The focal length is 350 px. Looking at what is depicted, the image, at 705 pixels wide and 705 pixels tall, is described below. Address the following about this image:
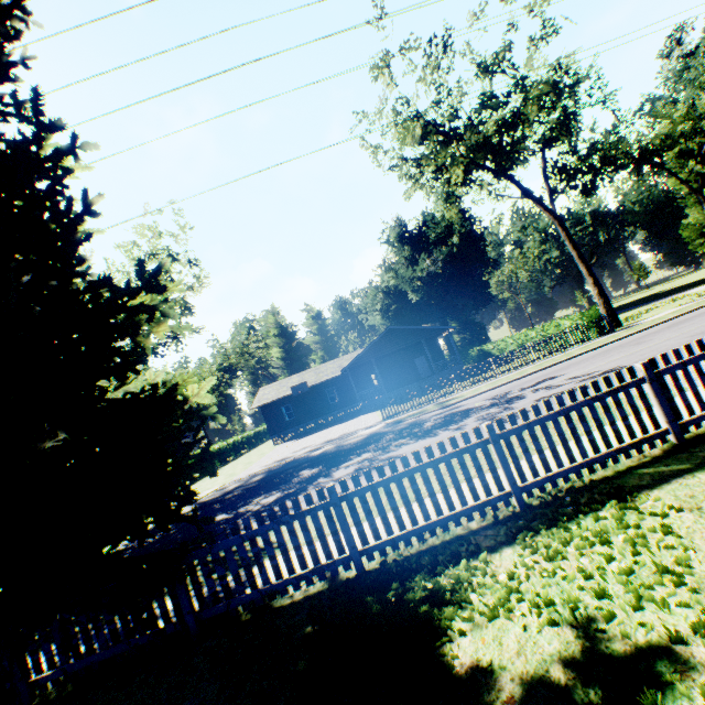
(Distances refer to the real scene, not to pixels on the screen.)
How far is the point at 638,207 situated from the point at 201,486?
90903mm

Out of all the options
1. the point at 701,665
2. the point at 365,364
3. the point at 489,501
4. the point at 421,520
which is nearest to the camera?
the point at 701,665

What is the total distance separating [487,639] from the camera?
3111mm

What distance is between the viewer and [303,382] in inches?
1415

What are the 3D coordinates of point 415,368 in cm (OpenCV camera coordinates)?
(672, 169, 3741)

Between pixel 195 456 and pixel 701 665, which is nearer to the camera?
pixel 701 665

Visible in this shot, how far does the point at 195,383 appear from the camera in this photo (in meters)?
5.93

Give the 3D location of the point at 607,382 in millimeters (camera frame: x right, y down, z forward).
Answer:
(3840, 456, 5309)

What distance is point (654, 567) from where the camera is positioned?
3.18 metres

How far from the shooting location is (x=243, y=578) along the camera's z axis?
6.15 meters

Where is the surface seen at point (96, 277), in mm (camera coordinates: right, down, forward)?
(-4632, -1365, 6375)

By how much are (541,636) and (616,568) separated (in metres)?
1.05

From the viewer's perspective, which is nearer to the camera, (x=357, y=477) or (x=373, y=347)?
(x=357, y=477)

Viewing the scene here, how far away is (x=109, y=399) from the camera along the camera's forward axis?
5711 millimetres

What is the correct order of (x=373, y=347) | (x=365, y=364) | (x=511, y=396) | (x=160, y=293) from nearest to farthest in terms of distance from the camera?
(x=160, y=293) → (x=511, y=396) → (x=373, y=347) → (x=365, y=364)

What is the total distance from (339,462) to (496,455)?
9.56m

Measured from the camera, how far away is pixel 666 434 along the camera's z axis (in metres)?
5.18

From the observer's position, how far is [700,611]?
261 cm

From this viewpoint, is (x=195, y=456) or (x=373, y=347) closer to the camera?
(x=195, y=456)

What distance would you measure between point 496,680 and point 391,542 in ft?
8.04

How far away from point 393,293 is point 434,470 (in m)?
47.8

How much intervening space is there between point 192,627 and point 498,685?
4309 mm

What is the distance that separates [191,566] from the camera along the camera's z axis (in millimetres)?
5152
